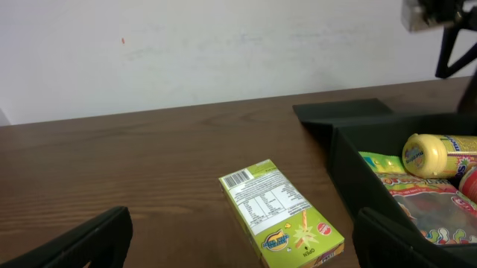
distance left right from fingers to the bottle located at (440,155)? Tell me briefly. It comes to 239 mm right.
distance left right from fingers to the box located at (295,239)? Tell me briefly. It comes to 55 mm right.
How deep is the box located at (295,239) relative to the fingertips, in the gripper's pointing direction? Tell me briefly. Something like 100 mm.
Am I supposed to move up or down in my camera frame to point at the box located at (295,239)? Tell me briefly. Down, in the image.
